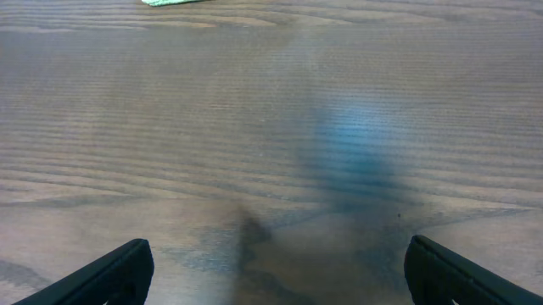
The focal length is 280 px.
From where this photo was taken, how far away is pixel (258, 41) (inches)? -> 10.4
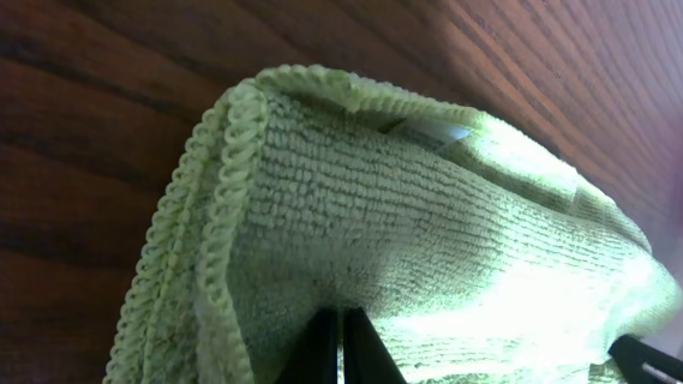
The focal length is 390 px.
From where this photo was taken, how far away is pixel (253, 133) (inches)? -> 2.6
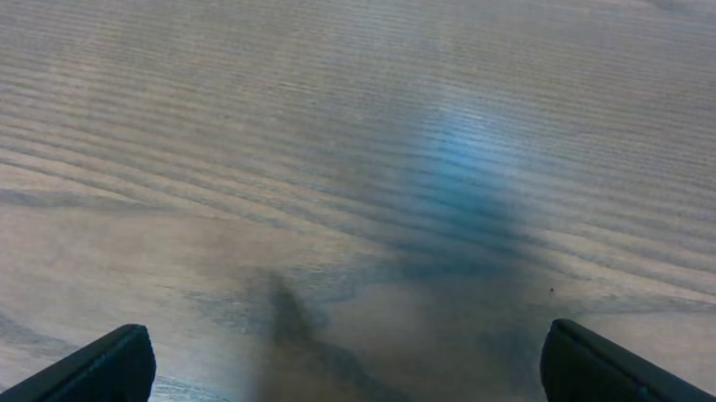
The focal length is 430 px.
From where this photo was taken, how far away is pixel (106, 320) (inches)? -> 6.8
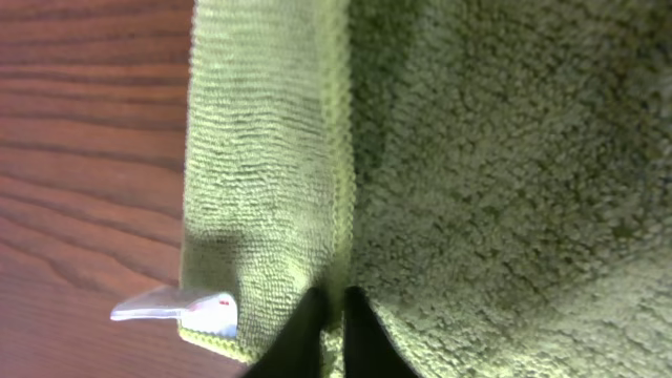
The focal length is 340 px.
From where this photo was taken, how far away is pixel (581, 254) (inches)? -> 3.1
